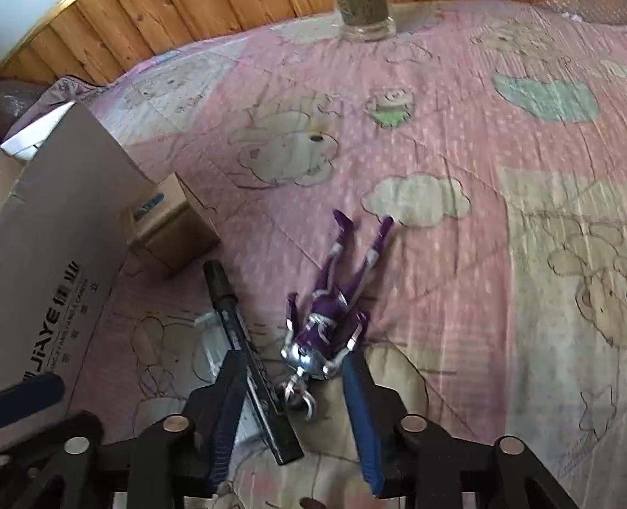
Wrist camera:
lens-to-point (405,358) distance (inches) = 6
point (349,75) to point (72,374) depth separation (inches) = 4
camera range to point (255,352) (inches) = 7
